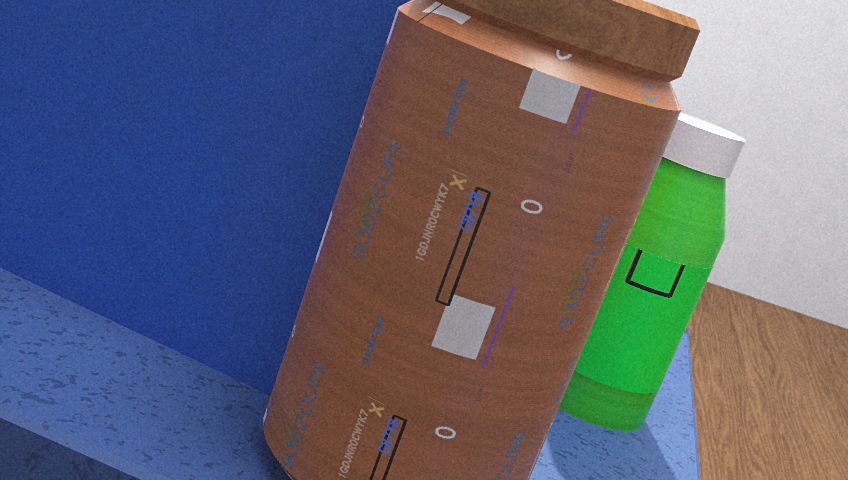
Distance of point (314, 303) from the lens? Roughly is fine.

approx. 257 mm

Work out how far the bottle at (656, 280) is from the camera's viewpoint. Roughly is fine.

approx. 350 mm

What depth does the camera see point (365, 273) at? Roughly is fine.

approx. 242 mm

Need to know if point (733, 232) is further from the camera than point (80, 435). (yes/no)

yes

